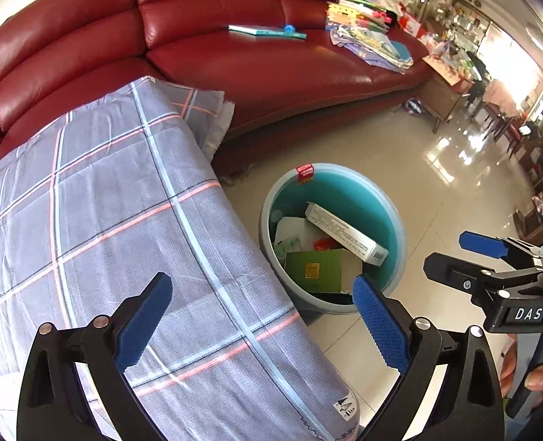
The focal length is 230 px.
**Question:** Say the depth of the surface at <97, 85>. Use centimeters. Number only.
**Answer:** 43.7

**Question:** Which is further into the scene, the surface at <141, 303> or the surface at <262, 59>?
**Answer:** surface at <262, 59>

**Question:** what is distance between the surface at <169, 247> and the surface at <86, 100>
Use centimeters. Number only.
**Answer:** 58.3

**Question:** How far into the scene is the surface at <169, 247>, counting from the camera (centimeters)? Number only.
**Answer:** 20.3

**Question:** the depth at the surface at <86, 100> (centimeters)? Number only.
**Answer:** 39.8

